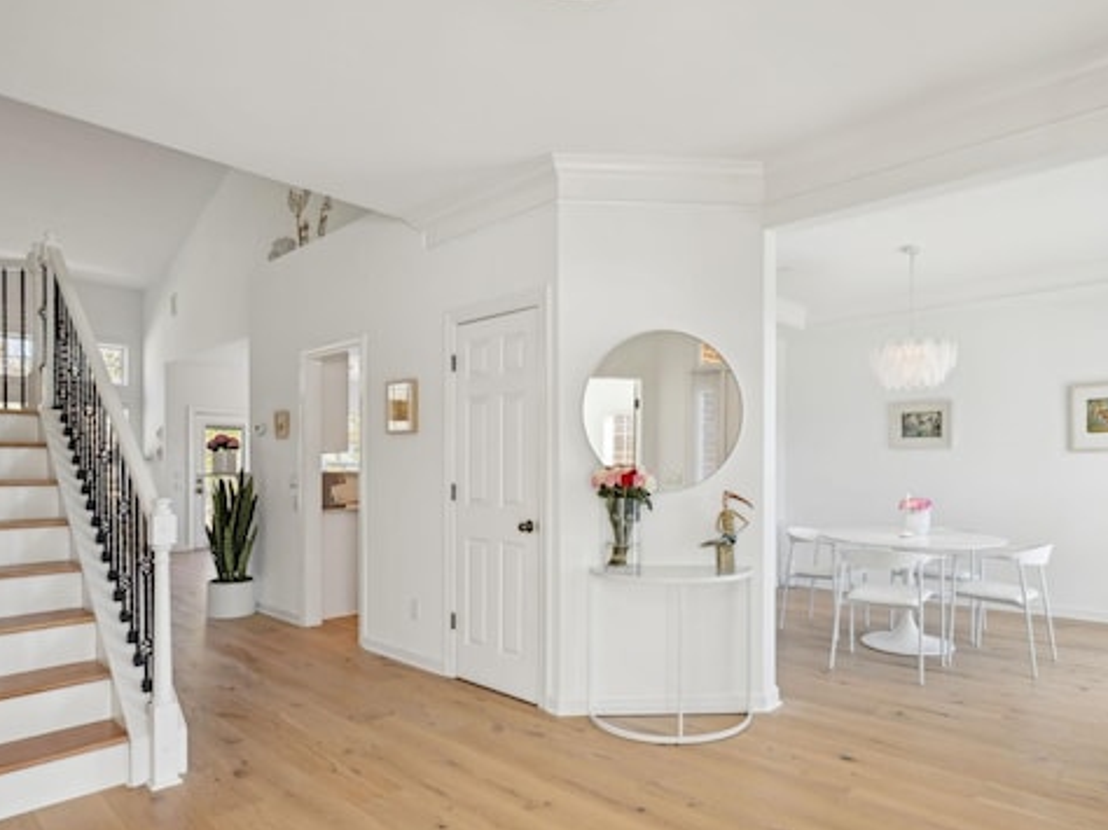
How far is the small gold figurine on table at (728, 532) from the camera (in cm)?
328.3
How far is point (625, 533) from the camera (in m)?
3.303
